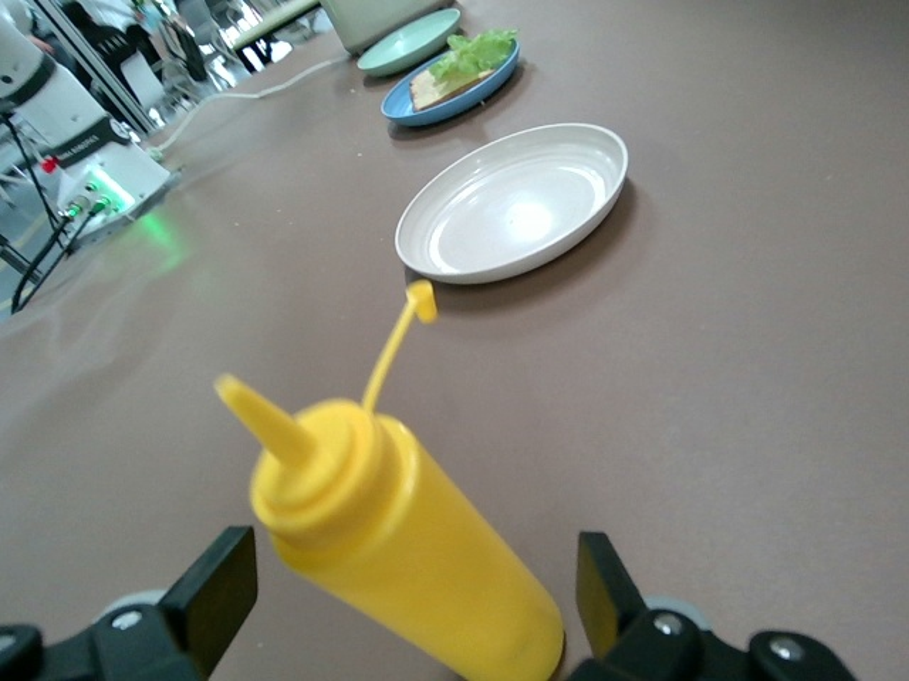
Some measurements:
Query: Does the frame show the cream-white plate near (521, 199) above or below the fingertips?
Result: Above.
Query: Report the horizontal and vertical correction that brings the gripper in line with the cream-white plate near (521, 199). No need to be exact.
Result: 7 cm to the right, 15 cm up.
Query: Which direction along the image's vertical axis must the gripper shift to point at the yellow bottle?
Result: Up.
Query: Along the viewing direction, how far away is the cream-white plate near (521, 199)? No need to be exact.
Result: 47 cm.
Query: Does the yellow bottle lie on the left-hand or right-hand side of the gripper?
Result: Left.
